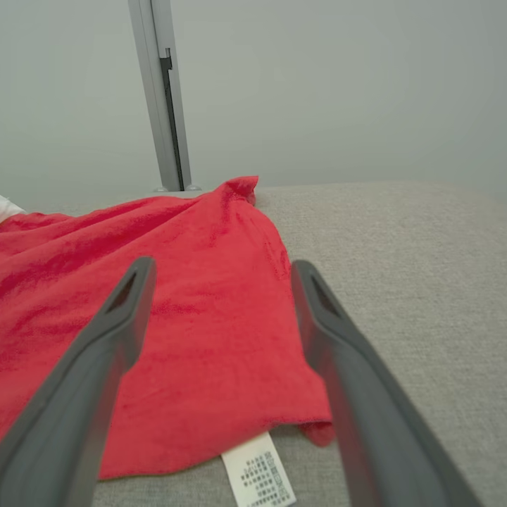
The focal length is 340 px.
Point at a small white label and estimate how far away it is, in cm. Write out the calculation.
Location: (258, 479)
Opposite edges: (232, 487), (282, 467)
Size in pixels = sqrt((282 - 232)^2 + (487 - 467)^2) = 54 px
Real size ≈ 2.5 cm
Depth = focal length * real size / size in pixels = 340 * 2.5 / 54 = 15.7 cm
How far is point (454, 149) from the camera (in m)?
0.655
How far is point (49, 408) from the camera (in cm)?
5.9
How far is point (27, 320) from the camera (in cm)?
22.8
